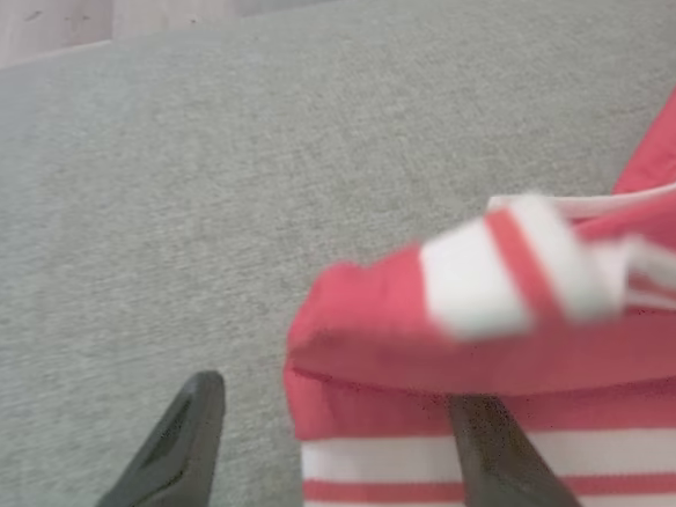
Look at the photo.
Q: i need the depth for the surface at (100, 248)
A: It's 6.1 inches away.
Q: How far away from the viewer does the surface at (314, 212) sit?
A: 6.1 inches, roughly.
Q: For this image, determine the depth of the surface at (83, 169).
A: 7.1 inches, roughly.
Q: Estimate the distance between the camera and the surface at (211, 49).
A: It's roughly 9.2 inches from the lens.
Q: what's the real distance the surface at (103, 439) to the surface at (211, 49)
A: The distance is about 6.6 inches.
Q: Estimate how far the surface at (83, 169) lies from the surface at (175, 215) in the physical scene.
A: It's about 1.7 inches.
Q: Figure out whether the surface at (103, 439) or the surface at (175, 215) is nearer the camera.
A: The surface at (103, 439), by the look of it.
